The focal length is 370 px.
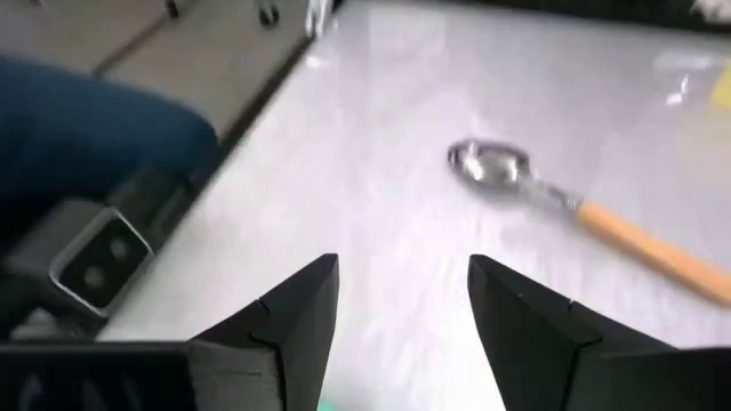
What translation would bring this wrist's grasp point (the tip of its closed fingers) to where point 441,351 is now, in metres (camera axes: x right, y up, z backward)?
(0.026, -0.055, -0.079)

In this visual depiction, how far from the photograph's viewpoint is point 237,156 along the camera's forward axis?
10.93 inches

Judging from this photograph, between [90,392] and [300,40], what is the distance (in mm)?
402

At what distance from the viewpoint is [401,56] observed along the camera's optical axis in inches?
14.36

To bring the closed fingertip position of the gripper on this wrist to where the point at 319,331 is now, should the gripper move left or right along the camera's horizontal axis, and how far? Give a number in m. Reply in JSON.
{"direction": "left", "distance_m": 0.022}

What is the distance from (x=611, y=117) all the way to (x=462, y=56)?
0.480 feet

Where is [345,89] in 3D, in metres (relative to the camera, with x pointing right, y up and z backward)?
(-0.022, 0.106, -0.330)

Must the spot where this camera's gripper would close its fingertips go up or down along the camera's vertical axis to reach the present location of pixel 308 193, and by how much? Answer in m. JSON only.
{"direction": "up", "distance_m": 0.028}

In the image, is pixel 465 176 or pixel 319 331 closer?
pixel 319 331

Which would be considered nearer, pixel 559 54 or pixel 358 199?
pixel 358 199

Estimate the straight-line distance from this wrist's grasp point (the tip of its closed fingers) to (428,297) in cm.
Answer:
10.5

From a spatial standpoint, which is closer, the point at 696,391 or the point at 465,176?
the point at 696,391

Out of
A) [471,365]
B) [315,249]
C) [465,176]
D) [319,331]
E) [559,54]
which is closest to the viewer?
[319,331]

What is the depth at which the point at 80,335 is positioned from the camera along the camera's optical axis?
0.618ft

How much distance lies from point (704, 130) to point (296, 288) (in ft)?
1.207

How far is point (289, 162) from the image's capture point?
273mm

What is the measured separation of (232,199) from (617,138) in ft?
0.977

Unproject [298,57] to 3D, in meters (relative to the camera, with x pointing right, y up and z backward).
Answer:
(-0.071, 0.149, -0.364)

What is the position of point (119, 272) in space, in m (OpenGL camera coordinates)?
(-0.131, -0.034, -0.191)

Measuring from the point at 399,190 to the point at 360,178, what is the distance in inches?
1.15

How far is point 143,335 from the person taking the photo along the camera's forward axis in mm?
193

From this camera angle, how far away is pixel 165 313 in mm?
201

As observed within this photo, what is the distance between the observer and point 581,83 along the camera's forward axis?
0.335m

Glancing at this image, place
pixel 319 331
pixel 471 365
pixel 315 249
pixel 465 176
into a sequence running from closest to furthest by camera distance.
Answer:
pixel 319 331 < pixel 471 365 < pixel 315 249 < pixel 465 176

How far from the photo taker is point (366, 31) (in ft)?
1.299

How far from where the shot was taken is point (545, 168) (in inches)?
10.60

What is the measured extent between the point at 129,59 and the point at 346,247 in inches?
78.88
